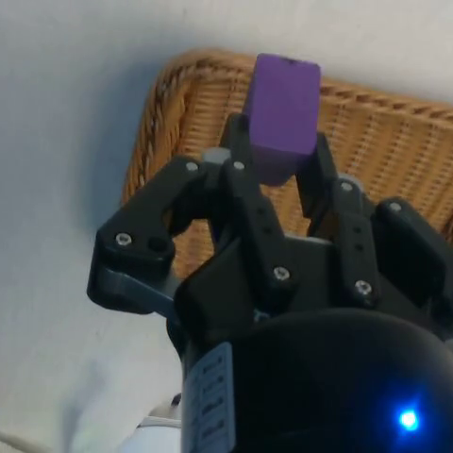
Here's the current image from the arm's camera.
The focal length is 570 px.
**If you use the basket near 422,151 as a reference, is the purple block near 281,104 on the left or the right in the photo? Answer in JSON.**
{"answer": "left"}

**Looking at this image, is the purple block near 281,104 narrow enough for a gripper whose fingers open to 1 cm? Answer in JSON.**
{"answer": false}

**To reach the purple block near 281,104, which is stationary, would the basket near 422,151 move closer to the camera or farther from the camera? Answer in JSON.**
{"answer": "closer"}

